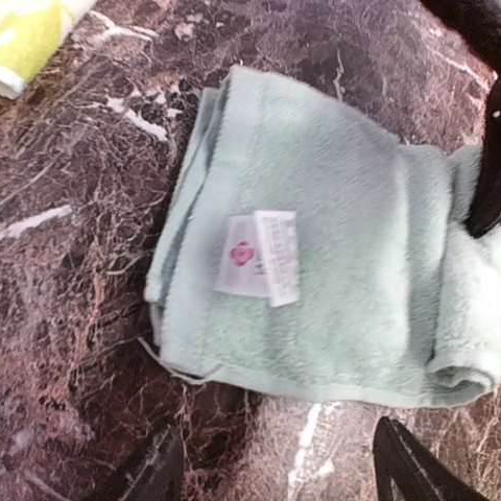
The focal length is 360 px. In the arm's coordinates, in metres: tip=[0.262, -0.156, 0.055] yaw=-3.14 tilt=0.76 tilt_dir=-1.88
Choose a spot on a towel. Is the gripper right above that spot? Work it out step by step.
Towel: at (399, 320)
Going straight down, the gripper lands at: (247, 417)
Error right in the image: about 0.055 m
Error up in the image: about 0.037 m
Image right, in the arm's axes = (cos(yaw), sin(yaw)) = (cos(-3.14), sin(-3.14)) = (-1.000, -0.002)
Image up, in the arm's axes = (-sin(yaw), cos(yaw)) = (0.002, -1.000)
Move = error right * image right + error up * image up = 0.055 * (-1.000, -0.002) + 0.037 * (0.002, -1.000) = (-0.055, -0.037) m
Goal = tip + move = (0.262, -0.156) + (-0.055, -0.037) = (0.207, -0.193) m
Distance to move = sqrt((-0.055)^2 + (-0.037)^2) = 0.066 m
Lined up (within 0.02 m)? 0.066 >= 0.02, so no
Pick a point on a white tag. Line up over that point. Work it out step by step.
White tag: at (276, 224)
Going straight down, the gripper lands at: (247, 417)
Error right in the image: about 0.006 m
Error up in the image: about 0.074 m
Image right, in the arm's axes = (cos(yaw), sin(yaw)) = (cos(-3.14), sin(-3.14)) = (-1.000, -0.002)
Image up, in the arm's axes = (-sin(yaw), cos(yaw)) = (0.002, -1.000)
Move = error right * image right + error up * image up = 0.006 * (-1.000, -0.002) + 0.074 * (0.002, -1.000) = (-0.006, -0.074) m
Goal = tip + move = (0.262, -0.156) + (-0.006, -0.074) = (0.256, -0.230) m
Distance to move = sqrt((-0.006)^2 + (-0.074)^2) = 0.074 m
Lined up to begin with (within 0.02 m)? 0.074 >= 0.02, so no
